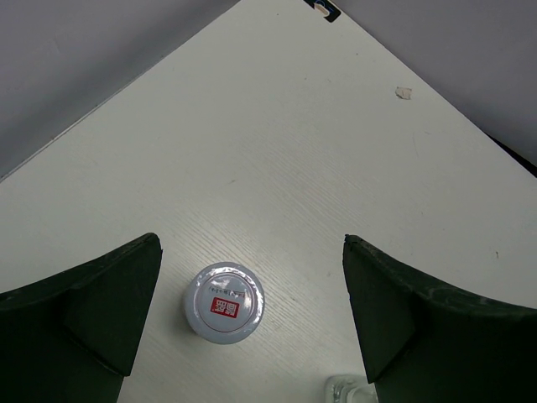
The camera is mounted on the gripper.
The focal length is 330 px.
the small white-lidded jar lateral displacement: 0.023 m to the left
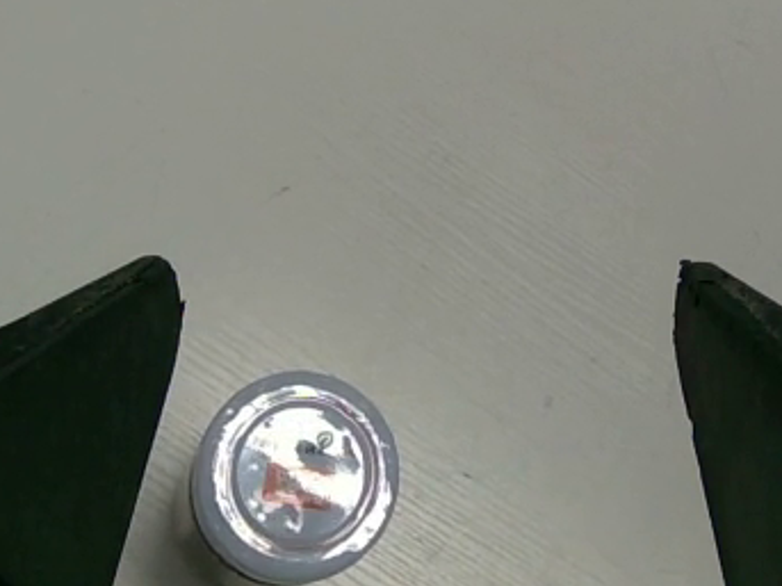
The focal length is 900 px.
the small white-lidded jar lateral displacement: 0.041 m to the left
